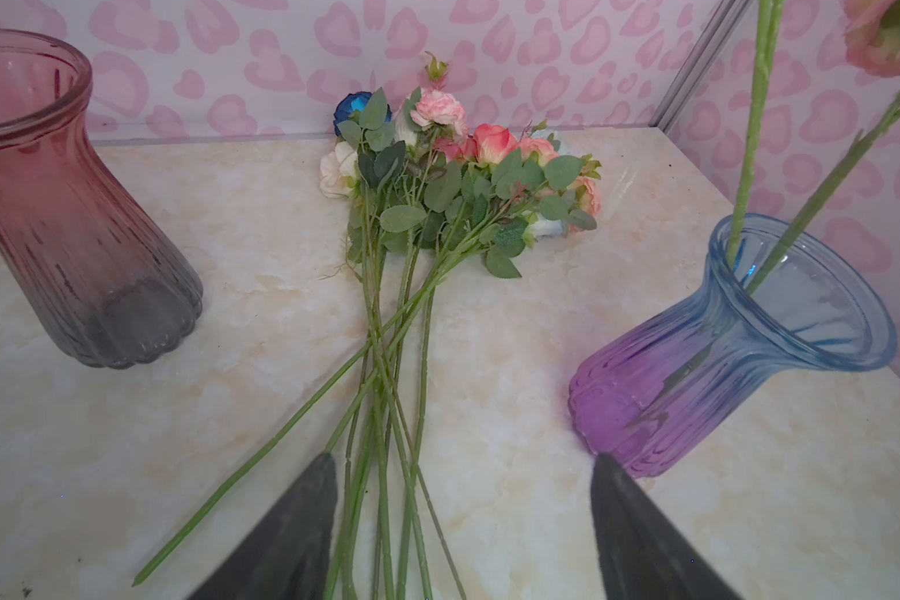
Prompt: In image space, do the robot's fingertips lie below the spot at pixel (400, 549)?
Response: No

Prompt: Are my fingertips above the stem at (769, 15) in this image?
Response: No

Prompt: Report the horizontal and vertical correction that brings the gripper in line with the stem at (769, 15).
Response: 13.0 centimeters to the right, 9.9 centimeters up

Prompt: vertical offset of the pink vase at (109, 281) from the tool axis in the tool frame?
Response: 4.9 centimeters down

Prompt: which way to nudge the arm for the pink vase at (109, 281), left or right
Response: Left

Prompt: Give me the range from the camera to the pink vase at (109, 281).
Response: 26.9 centimeters

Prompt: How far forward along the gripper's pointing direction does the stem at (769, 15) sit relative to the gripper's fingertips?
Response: 12.1 centimeters

